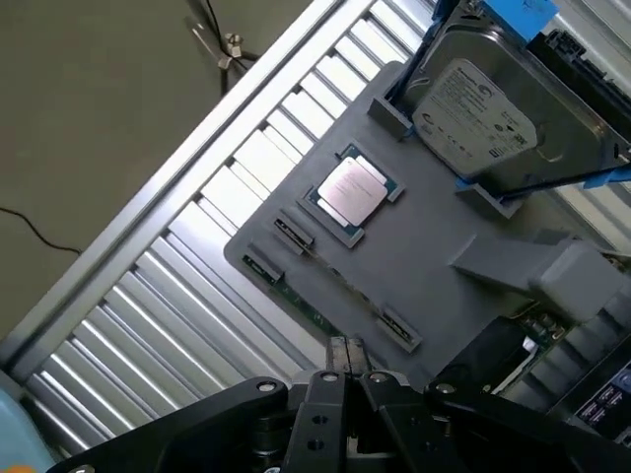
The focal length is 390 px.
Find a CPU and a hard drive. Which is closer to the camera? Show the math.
CPU: at (350, 193), depth ≈ 29.3 cm
Hard drive: at (483, 108), depth ≈ 20.3 cm
Depths: 20.3 < 29.3
Closer: hard drive
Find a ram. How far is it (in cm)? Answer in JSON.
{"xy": [314, 313], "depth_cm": 30.1}
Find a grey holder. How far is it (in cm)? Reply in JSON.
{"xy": [435, 247], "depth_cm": 30.7}
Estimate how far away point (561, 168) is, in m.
0.196
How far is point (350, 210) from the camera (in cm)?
29.3
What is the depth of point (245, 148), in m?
0.315
